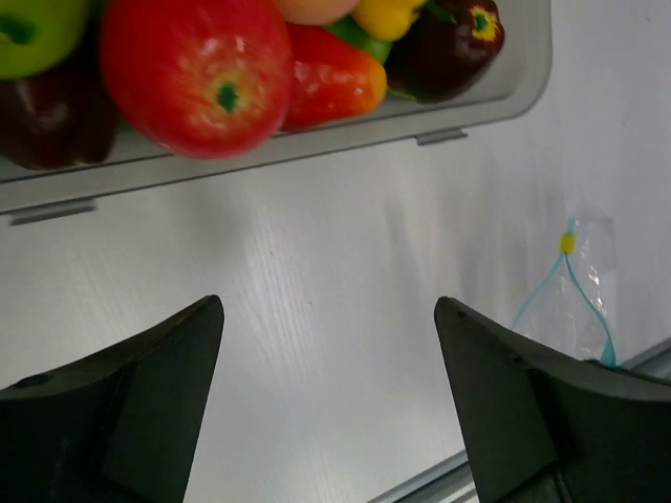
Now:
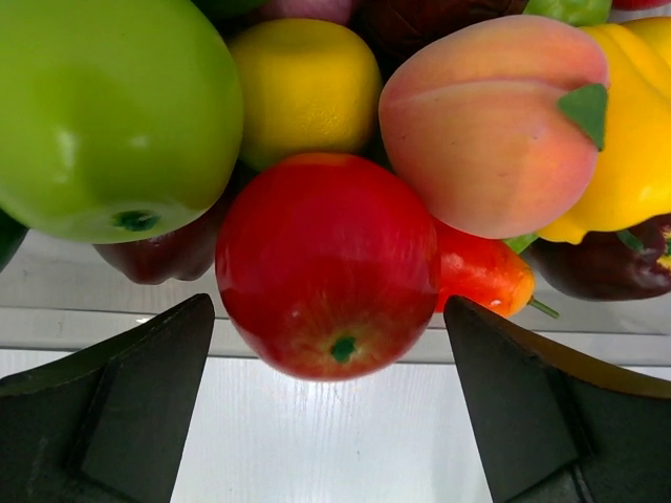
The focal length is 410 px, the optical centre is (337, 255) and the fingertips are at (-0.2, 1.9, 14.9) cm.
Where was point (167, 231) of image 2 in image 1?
[47, 62]
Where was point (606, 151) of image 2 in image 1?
out of view
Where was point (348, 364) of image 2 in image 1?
[237, 113]
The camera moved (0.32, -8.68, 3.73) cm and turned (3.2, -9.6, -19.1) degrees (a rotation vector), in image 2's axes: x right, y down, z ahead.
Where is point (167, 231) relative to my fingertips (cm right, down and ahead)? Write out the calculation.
Same point in image 1: (47, 62)
Lens distortion: small
With the camera's turn undone = (47, 62) rotated by (-3.2, 9.6, 19.1) degrees = (209, 39)
Shift in y = 39 - 231 = -192 px
Pixels from centre = 39 - 255 = -216 px
Depth = (focal length * move down - pixels from centre * move ahead) / shift = (410 * (-8.68) - (-216) * 3.73) / (-192) = (-3558.8 - (-805.68)) / (-192) = -2753.12 / (-192) = 14.3 cm
Right of the camera = (x - centre x) * depth / focal length = (167 - 337) * 14.3 / 410 = -5.9 cm
Down from the camera = (y - centre y) * depth / focal length = (231 - 255) * 14.3 / 410 = -0.8 cm
From the fingertips = (right, down, depth) - fingertips = (-5.9, -0.8, 14.3) - (-0.2, 1.9, 14.9) = (-5.7, -2.7, -0.6) cm
Between the fingers? no
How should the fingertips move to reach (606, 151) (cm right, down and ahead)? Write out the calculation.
Same point in image 1: out of view, so can't triangulate
Depth by eye ~ 16.0 cm
Right of the camera ~ 10.7 cm
Down from the camera ~ -4.1 cm
From the fingertips = (right, down, depth) - fingertips = (10.7, -4.1, 16.0) - (-0.2, 1.9, 14.9) = (10.9, -6.0, 1.1) cm
Between the fingers? no
